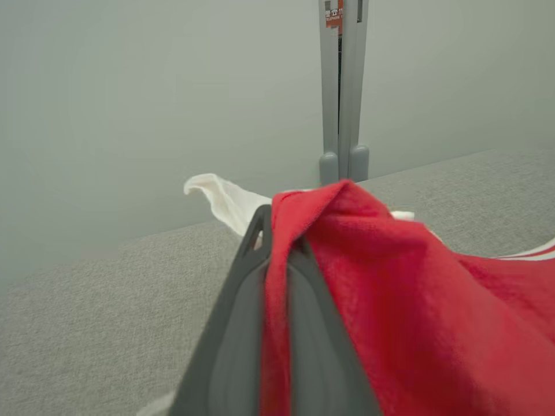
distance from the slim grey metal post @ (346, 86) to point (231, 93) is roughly 20.3 centimetres
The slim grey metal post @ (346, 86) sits 49.8 centimetres from the camera.
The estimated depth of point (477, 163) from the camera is 30.6 centimetres.
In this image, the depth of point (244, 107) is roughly 47.9 centimetres.
